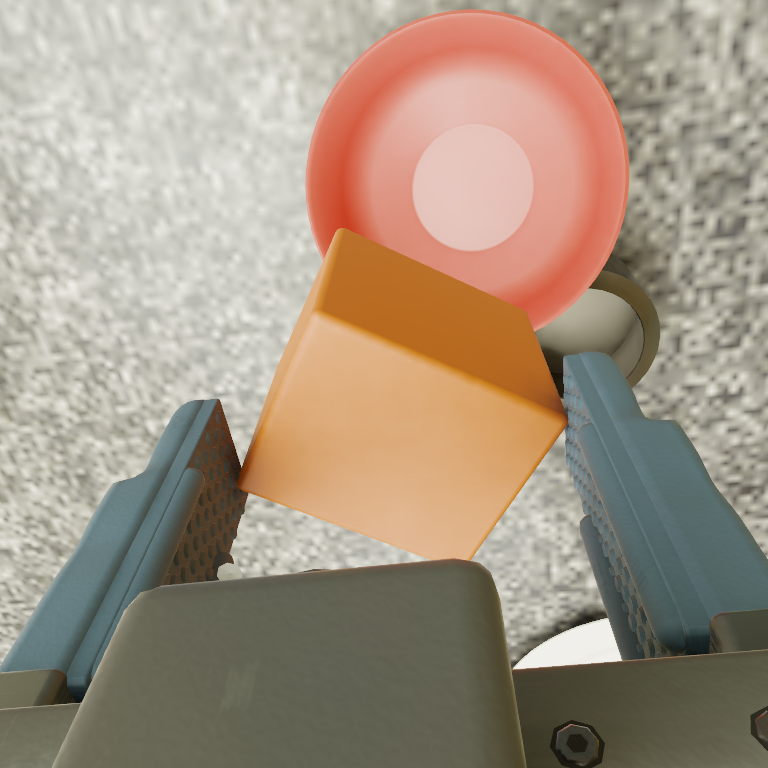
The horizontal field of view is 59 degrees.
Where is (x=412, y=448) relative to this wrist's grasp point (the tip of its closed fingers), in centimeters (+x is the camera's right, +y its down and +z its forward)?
(0.3, 0.4, -1.0)

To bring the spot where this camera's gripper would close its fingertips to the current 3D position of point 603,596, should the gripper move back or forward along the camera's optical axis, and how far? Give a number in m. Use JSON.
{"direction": "back", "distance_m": 0.039}

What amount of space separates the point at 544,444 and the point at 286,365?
59 millimetres

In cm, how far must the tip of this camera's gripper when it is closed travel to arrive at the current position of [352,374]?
2.4

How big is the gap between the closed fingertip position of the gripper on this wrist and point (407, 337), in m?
0.026

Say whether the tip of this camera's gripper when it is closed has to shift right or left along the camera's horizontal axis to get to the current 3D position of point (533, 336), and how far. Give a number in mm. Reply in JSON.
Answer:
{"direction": "right", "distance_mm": 37}

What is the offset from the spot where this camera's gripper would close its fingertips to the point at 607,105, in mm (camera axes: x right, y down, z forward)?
(111, -151, 184)

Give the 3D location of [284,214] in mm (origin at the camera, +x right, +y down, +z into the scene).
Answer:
(-68, -116, 460)

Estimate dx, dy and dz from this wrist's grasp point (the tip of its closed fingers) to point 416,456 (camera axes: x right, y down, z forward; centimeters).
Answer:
(0.4, 0.6, -0.9)

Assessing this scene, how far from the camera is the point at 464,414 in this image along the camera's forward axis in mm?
144

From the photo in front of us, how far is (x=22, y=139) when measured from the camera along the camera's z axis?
17.67 inches

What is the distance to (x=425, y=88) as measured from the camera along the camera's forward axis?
0.403m

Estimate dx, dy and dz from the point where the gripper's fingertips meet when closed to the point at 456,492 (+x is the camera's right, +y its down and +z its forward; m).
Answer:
(0.014, 0.015, -0.004)

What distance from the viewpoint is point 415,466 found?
0.151 metres

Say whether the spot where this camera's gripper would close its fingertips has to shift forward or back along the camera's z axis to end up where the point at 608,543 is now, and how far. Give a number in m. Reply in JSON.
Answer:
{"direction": "back", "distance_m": 0.035}

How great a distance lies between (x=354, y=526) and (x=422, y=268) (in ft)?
0.236

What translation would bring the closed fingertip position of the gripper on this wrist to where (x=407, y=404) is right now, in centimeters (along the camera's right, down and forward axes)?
(0.2, -0.6, -1.5)

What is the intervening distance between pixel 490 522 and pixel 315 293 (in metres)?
0.067

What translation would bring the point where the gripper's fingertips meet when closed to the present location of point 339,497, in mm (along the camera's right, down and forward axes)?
(-13, 16, -2)

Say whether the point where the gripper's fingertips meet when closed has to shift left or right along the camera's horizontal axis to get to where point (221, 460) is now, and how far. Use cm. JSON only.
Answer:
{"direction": "left", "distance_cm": 3.9}
